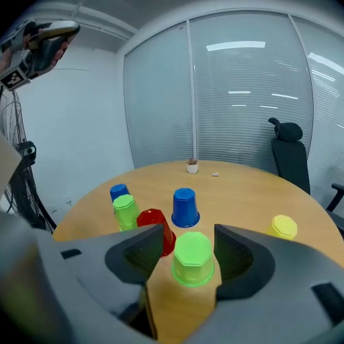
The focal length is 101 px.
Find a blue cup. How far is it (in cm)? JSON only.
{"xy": [185, 207], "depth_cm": 20.9}
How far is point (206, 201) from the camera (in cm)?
30.8
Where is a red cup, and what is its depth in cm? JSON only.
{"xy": [152, 216], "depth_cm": 15.6}
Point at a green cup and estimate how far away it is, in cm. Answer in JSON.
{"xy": [192, 258], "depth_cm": 9.2}
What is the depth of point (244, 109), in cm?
69.4
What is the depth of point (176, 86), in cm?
84.9
